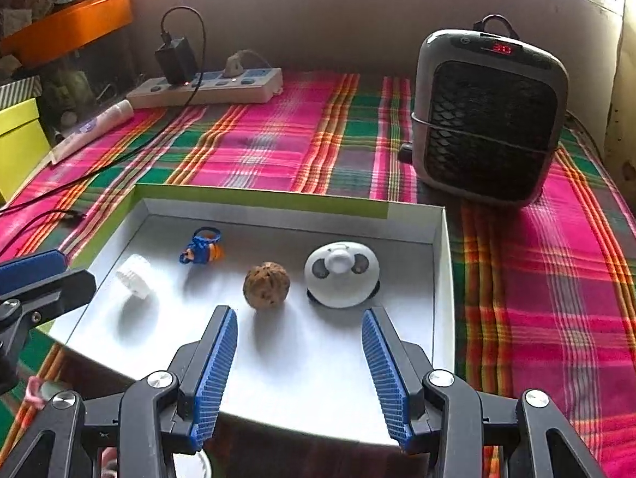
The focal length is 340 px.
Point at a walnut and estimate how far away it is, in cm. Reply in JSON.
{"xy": [267, 285], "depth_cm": 18.3}
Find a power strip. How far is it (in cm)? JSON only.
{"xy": [207, 88], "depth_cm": 43.3}
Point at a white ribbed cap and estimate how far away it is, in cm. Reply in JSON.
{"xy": [136, 277], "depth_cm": 20.0}
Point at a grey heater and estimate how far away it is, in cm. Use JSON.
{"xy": [490, 115], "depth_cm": 19.6}
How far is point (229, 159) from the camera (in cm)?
32.8
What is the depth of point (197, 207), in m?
0.256
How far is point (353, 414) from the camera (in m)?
0.152
